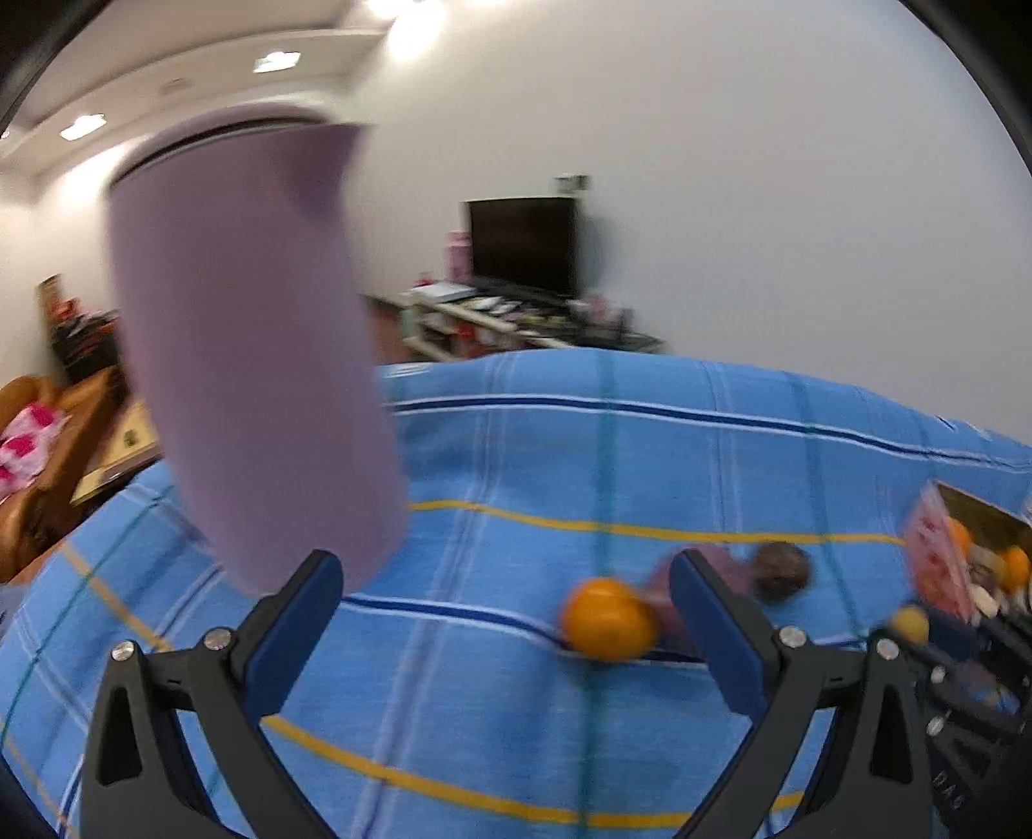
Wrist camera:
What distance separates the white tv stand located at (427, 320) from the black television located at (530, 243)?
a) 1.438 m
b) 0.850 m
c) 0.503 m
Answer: b
